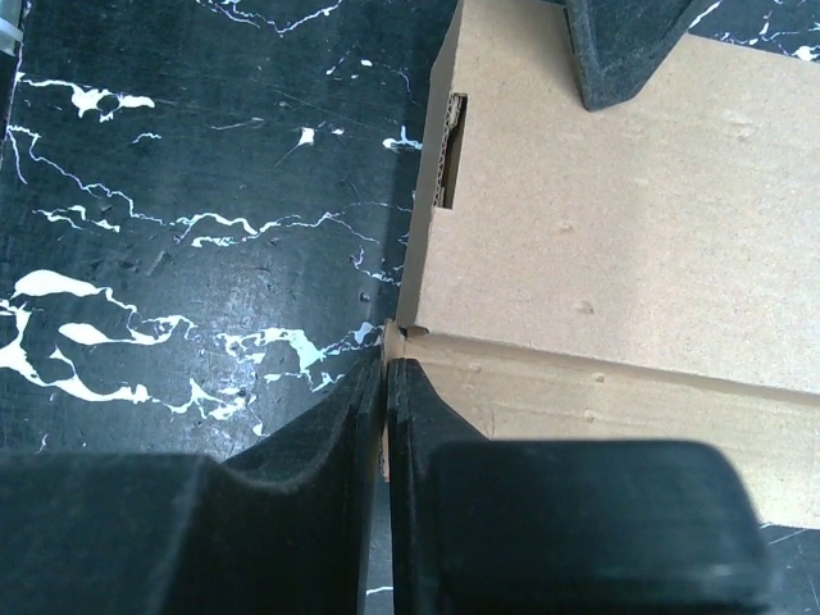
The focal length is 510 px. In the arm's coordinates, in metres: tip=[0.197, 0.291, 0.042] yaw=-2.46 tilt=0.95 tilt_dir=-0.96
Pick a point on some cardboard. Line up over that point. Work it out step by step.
Cardboard: pixel (613, 265)
Where the gripper would land: (383, 369)
Gap right in the image ≈ 0.057 m
Gap up in the image ≈ 0.027 m
Image right, in the arm's axes = (cos(yaw), sin(yaw)) = (cos(-2.46), sin(-2.46)) = (-0.777, -0.630)
Image up, in the arm's axes = (-sin(yaw), cos(yaw)) = (0.630, -0.777)
Move = gap right × image right + gap up × image up = 0.057 × (-0.777, -0.630) + 0.027 × (0.630, -0.777) = (-0.027, -0.057) m
Target = tip + move = (0.197, 0.291) + (-0.027, -0.057) = (0.170, 0.234) m
Distance to move = √((-0.027)² + (-0.057)²) = 0.063 m
Already lined up (within 0.02 m)? 0.063 ≥ 0.02, so no
